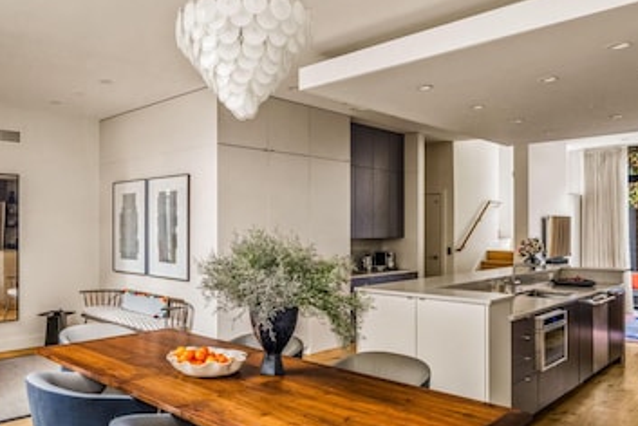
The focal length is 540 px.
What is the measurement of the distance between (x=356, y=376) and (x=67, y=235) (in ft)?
16.0

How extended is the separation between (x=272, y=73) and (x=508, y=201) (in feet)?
30.1

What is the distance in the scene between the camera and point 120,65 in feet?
14.4

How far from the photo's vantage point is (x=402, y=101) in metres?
4.49

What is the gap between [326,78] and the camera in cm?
385

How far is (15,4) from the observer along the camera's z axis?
3120mm

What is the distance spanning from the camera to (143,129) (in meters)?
5.83

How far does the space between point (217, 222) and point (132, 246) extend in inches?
58.5

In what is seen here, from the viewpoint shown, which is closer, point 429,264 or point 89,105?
point 89,105

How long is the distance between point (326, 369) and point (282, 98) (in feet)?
12.1

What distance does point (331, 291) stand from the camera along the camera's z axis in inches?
92.2

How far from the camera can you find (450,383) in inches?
152

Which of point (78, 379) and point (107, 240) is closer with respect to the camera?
point (78, 379)

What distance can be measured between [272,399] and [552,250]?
8.23 metres

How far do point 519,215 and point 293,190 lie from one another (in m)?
2.93

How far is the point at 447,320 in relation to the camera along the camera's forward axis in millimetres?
3907

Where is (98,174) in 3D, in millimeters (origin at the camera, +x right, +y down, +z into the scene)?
(-2779, -489, 6481)

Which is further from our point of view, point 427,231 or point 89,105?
point 427,231

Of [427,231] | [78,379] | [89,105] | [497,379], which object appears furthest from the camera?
[427,231]

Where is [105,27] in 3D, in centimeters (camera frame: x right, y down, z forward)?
(-147, -128, 357)

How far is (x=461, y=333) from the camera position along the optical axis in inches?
150

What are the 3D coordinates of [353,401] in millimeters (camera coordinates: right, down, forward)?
(119, 723, 2114)

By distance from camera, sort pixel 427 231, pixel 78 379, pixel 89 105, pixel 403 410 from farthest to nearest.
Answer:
pixel 427 231, pixel 89 105, pixel 78 379, pixel 403 410
